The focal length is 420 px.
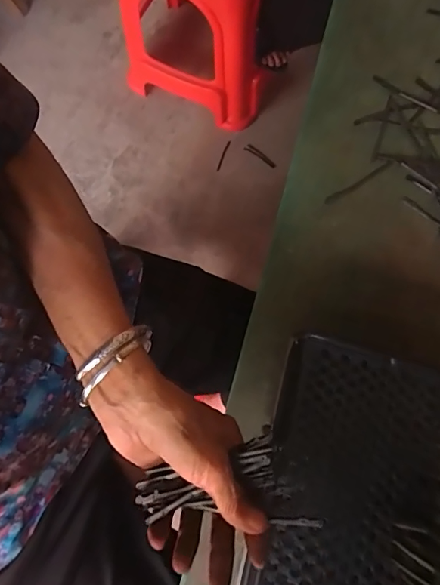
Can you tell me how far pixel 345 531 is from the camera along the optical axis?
353 millimetres

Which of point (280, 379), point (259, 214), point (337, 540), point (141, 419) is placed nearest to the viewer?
point (141, 419)

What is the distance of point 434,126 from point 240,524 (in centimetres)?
47.4

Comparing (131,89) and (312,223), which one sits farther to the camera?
(131,89)

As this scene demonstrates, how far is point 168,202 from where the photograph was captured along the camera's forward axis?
1099mm

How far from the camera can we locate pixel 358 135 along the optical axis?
0.492 meters

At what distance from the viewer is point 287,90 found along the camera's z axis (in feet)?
3.660

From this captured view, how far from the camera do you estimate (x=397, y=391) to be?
375 mm

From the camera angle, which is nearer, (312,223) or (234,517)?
(234,517)

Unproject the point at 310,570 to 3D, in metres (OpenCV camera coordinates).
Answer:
(0.068, 0.201, 0.348)

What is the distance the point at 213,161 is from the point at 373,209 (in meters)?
0.719

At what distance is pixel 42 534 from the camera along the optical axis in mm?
476

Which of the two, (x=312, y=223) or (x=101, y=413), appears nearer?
(x=101, y=413)

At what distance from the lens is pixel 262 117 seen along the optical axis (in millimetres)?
1105

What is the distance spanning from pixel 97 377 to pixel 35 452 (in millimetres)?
150

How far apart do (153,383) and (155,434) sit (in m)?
0.031

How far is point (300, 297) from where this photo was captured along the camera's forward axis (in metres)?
0.450

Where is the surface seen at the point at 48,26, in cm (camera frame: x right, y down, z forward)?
(-53.5, -83.5, 120.7)

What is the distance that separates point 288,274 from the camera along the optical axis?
1.496 feet

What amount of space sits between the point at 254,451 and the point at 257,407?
109mm

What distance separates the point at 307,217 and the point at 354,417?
21.4 centimetres

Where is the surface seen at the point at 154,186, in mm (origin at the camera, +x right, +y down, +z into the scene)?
(-175, -295, 1110)

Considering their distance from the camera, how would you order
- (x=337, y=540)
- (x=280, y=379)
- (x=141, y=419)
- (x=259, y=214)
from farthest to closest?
(x=259, y=214) > (x=280, y=379) > (x=337, y=540) > (x=141, y=419)
